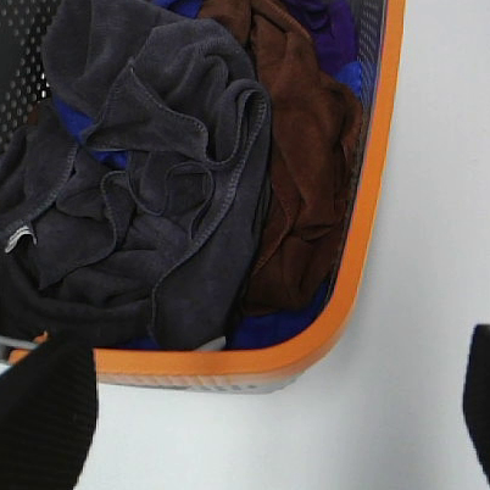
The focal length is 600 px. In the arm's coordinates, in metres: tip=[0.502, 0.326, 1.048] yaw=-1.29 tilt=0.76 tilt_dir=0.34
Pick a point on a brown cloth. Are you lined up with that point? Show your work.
Brown cloth: pixel (318, 113)
Spot straight below the gripper: (292, 435)
Gap right in the picture ≈ 0.019 m
Gap up in the picture ≈ 0.205 m
Picture right, in the arm's axes = (cos(yaw), sin(yaw)) = (cos(-1.29), sin(-1.29)) = (0.277, -0.961)
Picture up, in the arm's axes = (-sin(yaw), cos(yaw)) = (0.961, 0.277)
Move = gap right × picture right + gap up × picture up = 0.019 × (0.277, -0.961) + 0.205 × (0.961, 0.277) = (0.202, 0.039) m
Target = tip + move = (0.502, 0.326) + (0.202, 0.039) = (0.704, 0.365) m
Length of the move = √(0.202² + 0.039²) = 0.206 m
Lined up (within 0.02 m)? 0.206 ≥ 0.02, so no
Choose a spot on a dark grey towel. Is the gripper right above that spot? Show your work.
Dark grey towel: pixel (133, 251)
Spot straight below the gripper: (292, 435)
Gap right in the picture ≈ -0.104 m
Gap up in the picture ≈ 0.109 m
Picture right, in the arm's axes = (cos(yaw), sin(yaw)) = (cos(-1.29), sin(-1.29)) = (0.277, -0.961)
Picture up, in the arm's axes = (-sin(yaw), cos(yaw)) = (0.961, 0.277)
Move = gap right × picture right + gap up × picture up = -0.104 × (0.277, -0.961) + 0.109 × (0.961, 0.277) = (0.076, 0.130) m
Target = tip + move = (0.502, 0.326) + (0.076, 0.130) = (0.578, 0.456) m
Length of the move = √(0.076² + 0.130²) = 0.151 m
Lined up (within 0.02 m)? 0.151 ≥ 0.02, so no
